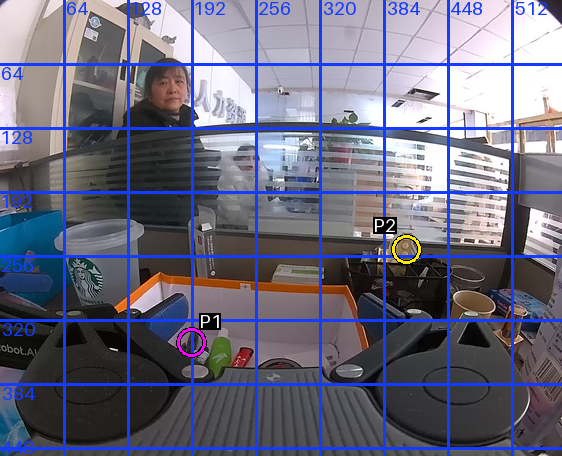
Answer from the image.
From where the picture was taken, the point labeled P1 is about 0.358 m away.
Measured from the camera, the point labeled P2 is 0.455 m away.
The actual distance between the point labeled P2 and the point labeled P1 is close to 0.412 m.
